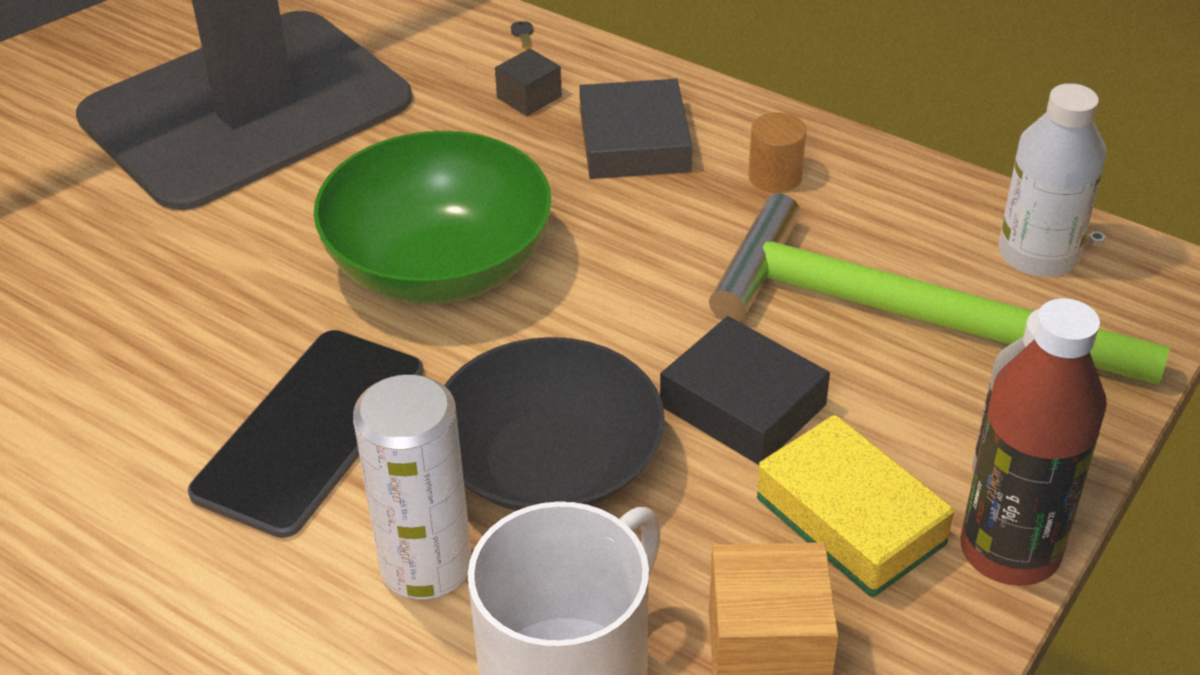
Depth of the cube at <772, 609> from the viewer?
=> Roughly 32.9 in.
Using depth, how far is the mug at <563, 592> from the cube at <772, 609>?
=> Roughly 4.7 in.
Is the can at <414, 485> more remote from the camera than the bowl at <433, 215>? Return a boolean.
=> False
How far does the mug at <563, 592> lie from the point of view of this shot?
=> Roughly 34.9 in.
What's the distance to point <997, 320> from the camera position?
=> Roughly 41.2 in.
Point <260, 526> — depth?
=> Roughly 37.5 in.
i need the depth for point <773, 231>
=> Roughly 43.7 in.
